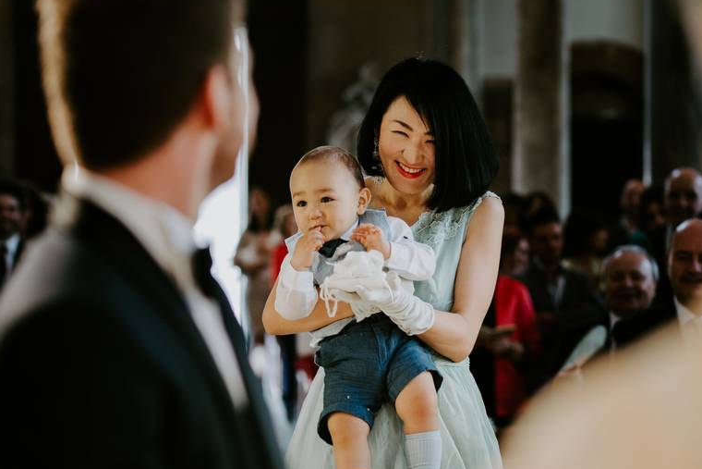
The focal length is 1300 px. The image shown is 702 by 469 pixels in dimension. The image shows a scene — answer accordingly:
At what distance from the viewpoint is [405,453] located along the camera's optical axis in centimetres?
333

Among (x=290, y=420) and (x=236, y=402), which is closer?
(x=236, y=402)

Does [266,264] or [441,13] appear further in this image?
[441,13]

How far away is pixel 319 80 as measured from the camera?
2234 centimetres

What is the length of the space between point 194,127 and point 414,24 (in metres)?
21.4

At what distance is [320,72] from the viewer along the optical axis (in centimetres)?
2239

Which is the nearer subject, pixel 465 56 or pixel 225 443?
pixel 225 443

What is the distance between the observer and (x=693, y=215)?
751 centimetres

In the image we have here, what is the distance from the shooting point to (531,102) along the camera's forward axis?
14.0 metres

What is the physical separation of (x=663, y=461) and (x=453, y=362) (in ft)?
7.46

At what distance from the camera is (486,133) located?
11.4 feet

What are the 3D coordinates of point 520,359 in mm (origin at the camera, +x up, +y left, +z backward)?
(-659, -896, -6858)

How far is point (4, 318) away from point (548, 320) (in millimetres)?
6313

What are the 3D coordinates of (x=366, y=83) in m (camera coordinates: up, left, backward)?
(2.48, -0.25, -21.45)

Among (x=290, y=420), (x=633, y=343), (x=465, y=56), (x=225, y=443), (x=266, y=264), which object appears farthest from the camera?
(x=465, y=56)

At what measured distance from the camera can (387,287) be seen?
3138mm

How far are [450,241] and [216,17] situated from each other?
6.30 feet

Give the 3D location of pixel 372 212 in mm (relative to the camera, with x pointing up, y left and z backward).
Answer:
(58, -57, -3400)

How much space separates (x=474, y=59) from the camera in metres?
20.7

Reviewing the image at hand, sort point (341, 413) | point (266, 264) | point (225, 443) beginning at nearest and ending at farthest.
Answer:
point (225, 443)
point (341, 413)
point (266, 264)

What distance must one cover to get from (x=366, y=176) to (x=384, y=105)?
0.82 feet

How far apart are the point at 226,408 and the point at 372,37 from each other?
21.3 metres

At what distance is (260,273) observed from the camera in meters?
13.1
